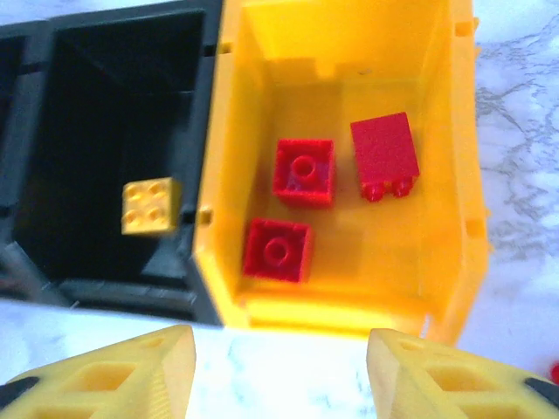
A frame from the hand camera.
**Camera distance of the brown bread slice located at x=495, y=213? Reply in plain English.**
I can't find the brown bread slice in this picture.

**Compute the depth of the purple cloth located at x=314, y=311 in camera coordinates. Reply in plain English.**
I can't answer that: there isn't a purple cloth in the photo.

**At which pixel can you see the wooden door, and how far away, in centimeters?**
The camera can't see the wooden door from here.

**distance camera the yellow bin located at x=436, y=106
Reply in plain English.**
The estimated depth of the yellow bin located at x=436, y=106 from the camera is 17.8 cm.

